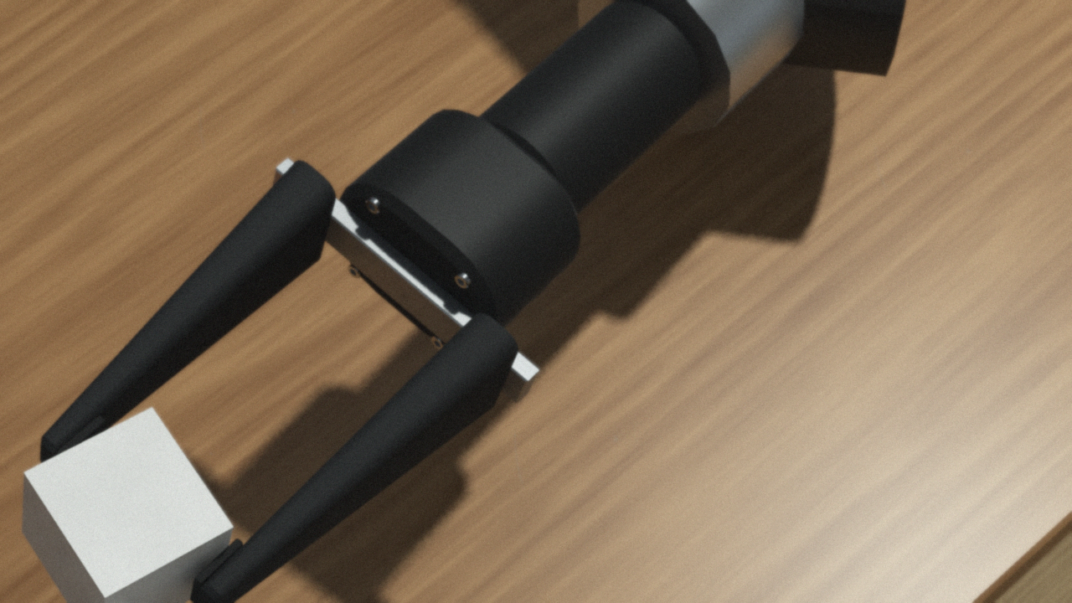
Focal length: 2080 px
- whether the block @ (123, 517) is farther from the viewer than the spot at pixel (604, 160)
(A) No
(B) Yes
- (A) No
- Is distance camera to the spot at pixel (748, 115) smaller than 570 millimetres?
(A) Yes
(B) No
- (B) No
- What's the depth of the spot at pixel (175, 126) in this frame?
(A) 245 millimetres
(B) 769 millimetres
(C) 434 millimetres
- (B) 769 millimetres
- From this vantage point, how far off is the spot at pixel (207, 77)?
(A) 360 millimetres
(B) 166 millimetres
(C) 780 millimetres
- (C) 780 millimetres
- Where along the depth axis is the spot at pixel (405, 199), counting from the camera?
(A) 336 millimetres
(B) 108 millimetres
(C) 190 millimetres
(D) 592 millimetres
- (D) 592 millimetres
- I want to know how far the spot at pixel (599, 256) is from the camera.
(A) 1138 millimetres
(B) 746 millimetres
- (B) 746 millimetres
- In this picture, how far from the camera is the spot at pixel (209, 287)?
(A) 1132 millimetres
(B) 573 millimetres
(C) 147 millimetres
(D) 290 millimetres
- (B) 573 millimetres
